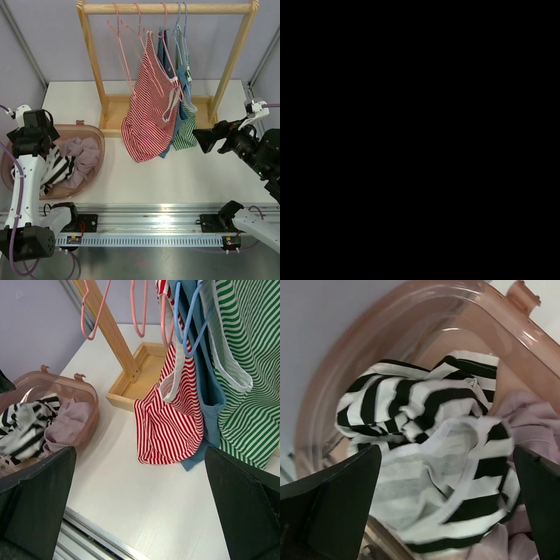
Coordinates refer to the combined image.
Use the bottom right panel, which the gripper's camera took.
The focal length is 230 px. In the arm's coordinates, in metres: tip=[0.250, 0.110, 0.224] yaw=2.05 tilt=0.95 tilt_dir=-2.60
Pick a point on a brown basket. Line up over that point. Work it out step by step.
Brown basket: at (545, 344)
Where the gripper would land: (456, 447)
Error right in the image ≈ 0.100 m
Error up in the image ≈ 0.121 m
Image right, in the arm's axes = (cos(yaw), sin(yaw)) = (cos(2.05), sin(2.05)) = (-0.461, 0.887)
Image up, in the arm's axes = (-sin(yaw), cos(yaw)) = (-0.887, -0.461)
Move = error right × image right + error up × image up = 0.100 × (-0.461, 0.887) + 0.121 × (-0.887, -0.461) = (-0.153, 0.033) m
Goal = tip + move = (0.250, 0.110) + (-0.153, 0.033) = (0.097, 0.143) m
Length of the move = √((-0.153)² + 0.033²) = 0.157 m
Lined up before moving (within 0.02 m)? 0.157 ≥ 0.02, so no
